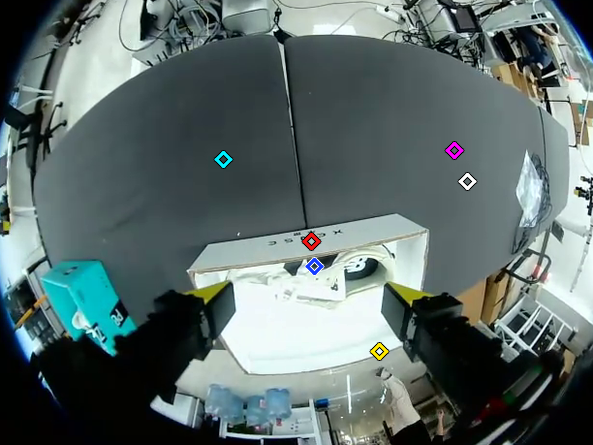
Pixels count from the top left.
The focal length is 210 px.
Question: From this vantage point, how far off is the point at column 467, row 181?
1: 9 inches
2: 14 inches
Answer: 2

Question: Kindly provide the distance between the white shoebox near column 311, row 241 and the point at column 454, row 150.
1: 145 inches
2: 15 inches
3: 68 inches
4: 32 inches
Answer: 2

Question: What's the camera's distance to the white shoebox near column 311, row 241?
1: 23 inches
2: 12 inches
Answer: 2

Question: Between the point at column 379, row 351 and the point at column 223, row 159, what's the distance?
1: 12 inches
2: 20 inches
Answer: 2

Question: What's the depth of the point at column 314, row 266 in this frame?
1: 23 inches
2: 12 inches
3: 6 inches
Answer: 2

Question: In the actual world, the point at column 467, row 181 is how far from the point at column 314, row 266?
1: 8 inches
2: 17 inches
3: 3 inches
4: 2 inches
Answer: 2

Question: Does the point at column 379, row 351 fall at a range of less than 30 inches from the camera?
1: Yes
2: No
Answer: 1

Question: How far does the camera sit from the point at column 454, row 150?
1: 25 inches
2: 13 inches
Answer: 2

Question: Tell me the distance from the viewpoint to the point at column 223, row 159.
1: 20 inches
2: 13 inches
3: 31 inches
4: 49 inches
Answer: 2

